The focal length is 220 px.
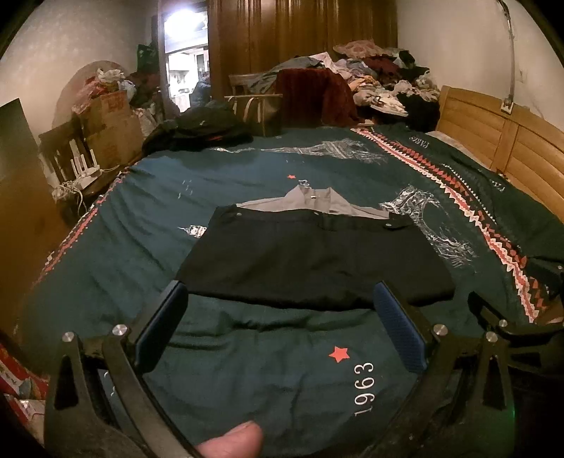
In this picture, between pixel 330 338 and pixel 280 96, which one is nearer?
pixel 330 338

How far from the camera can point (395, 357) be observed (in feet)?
0.81

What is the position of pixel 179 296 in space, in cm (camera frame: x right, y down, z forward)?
(-4.8, 3.4, 9.2)

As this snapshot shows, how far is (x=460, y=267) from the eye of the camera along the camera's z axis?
368 millimetres

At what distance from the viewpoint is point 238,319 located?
30.5 cm

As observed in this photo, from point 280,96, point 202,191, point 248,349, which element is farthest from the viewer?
point 280,96

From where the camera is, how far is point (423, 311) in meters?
0.30

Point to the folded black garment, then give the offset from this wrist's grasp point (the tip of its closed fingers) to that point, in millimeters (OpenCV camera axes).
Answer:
(317, 260), offset (71, 32, 262)

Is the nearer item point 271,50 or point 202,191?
point 202,191

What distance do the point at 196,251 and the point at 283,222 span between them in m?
0.20

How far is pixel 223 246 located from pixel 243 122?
32.93 inches

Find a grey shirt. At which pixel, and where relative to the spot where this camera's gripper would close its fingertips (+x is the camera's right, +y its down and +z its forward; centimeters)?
(310, 202), offset (8.5, -9.4, 44.5)

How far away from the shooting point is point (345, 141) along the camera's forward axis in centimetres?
104.3

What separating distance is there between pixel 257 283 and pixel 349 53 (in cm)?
193.7

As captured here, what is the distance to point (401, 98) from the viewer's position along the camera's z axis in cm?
120.3

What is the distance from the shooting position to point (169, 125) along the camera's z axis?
0.93m

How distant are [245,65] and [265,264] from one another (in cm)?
194.7

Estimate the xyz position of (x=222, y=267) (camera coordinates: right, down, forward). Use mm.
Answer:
(-102, 77, 375)

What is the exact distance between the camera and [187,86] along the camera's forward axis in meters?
2.19

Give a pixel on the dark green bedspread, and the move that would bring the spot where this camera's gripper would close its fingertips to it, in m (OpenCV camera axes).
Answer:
[140,218], offset (-0.366, -0.050, 0.361)
